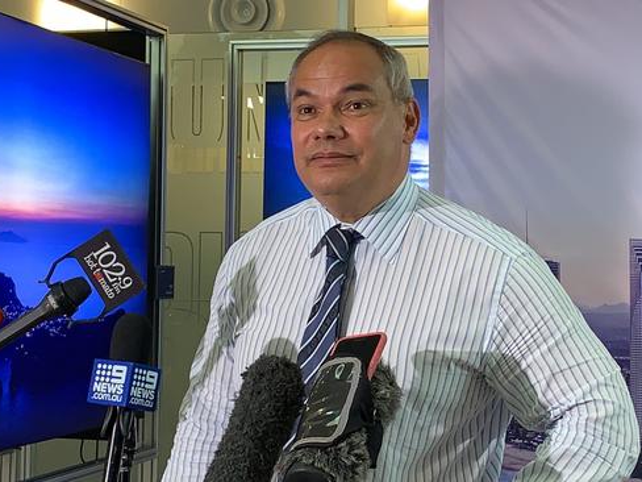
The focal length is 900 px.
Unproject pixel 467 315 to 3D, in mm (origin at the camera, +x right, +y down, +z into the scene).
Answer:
(217, 110, 1333)

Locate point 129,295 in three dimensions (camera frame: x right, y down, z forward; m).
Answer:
(-0.34, 0.10, 1.60)

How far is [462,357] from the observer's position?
132cm

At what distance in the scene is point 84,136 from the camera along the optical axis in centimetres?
299

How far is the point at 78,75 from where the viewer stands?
2.94 meters

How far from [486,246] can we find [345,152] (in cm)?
26

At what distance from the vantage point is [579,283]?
9.58 ft

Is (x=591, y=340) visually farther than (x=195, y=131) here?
No

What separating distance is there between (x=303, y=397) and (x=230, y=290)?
539mm

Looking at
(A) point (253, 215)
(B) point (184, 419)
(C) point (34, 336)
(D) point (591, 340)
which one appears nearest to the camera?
(D) point (591, 340)

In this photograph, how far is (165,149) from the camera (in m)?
3.43

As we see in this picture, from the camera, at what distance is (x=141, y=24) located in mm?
3279

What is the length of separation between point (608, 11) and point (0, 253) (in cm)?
200

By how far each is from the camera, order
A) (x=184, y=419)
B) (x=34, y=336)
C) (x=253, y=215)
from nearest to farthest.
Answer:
(x=184, y=419) < (x=34, y=336) < (x=253, y=215)

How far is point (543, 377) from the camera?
1247 millimetres

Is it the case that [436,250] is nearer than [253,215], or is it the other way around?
[436,250]

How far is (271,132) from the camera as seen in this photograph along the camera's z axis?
396cm

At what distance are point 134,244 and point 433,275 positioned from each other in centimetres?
208

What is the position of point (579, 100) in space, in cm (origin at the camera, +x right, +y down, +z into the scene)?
(84, -45, 291)

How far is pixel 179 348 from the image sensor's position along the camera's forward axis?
3.98m

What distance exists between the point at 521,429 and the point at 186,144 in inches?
75.9

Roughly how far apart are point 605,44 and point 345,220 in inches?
70.1

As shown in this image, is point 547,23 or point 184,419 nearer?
point 184,419
